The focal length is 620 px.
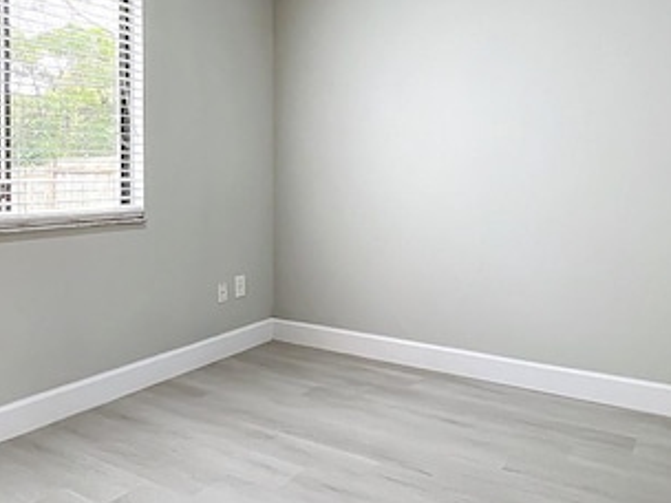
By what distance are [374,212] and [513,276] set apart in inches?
35.4

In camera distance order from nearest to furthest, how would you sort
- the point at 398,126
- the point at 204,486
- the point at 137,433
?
1. the point at 204,486
2. the point at 137,433
3. the point at 398,126

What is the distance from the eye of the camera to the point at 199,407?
304 centimetres

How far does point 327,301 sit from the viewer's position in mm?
3951

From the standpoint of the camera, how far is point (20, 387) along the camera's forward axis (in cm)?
275

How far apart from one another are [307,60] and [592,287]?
214cm

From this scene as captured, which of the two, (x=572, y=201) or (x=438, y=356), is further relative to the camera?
(x=438, y=356)

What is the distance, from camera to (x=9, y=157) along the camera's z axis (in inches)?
104

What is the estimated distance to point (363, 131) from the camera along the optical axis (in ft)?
12.0

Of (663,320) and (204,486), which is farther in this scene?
(663,320)

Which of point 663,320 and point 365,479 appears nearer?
point 365,479

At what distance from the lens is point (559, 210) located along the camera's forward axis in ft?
9.97

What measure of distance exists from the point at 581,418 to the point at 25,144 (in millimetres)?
2739

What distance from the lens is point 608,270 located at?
9.67 ft

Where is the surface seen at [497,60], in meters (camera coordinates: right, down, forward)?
(0.85, -1.01, 3.12)

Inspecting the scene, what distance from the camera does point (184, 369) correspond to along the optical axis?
351cm

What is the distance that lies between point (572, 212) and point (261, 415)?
5.76 ft

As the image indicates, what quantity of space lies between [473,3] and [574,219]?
1249 millimetres

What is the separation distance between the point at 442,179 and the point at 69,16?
204 centimetres

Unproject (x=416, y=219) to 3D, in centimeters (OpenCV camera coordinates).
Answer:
(46, -20, 352)

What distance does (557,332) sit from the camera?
313cm

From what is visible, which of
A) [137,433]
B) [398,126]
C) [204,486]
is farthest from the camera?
[398,126]

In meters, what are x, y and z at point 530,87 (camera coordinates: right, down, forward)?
(0.99, -0.84, 3.04)
